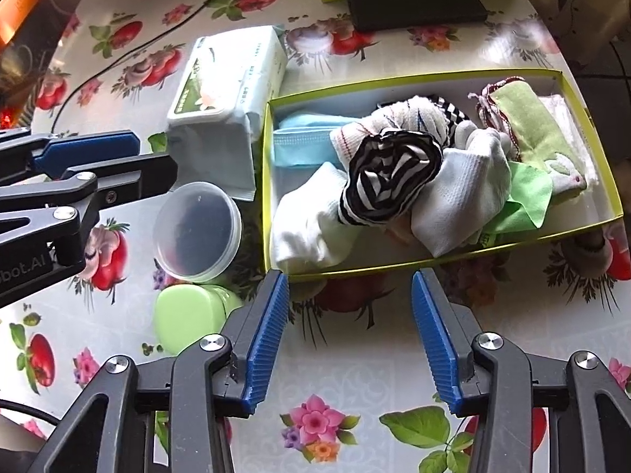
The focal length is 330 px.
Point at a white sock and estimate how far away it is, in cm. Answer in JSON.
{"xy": [310, 224], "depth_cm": 20.9}
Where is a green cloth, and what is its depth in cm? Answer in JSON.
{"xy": [527, 126], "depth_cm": 23.2}
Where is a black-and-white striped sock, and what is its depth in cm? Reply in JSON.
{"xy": [392, 176], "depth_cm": 20.4}
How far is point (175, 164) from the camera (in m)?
0.134
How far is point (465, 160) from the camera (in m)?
0.194
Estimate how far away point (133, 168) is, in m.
0.116
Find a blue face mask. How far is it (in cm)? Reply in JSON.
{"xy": [300, 143], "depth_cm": 25.8}
